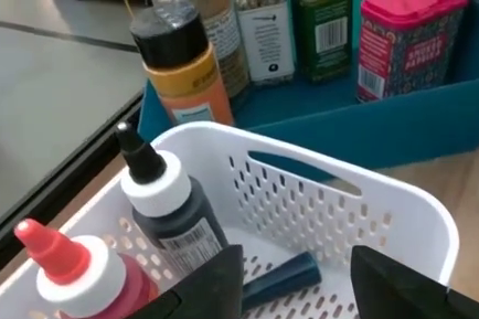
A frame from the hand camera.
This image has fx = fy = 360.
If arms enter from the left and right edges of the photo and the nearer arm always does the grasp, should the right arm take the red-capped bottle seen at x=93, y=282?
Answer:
No
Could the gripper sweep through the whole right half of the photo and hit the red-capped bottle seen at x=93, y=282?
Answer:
No
